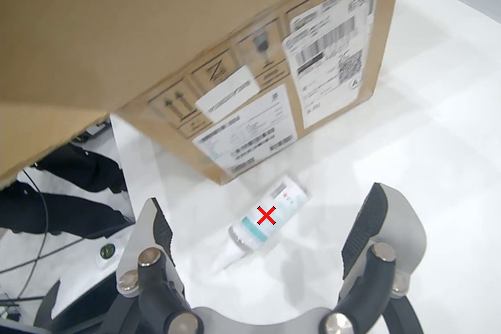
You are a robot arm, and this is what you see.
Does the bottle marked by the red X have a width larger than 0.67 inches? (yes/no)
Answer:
Yes
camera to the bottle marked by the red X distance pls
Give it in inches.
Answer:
8.9 inches
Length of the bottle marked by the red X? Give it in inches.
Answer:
5.6 inches
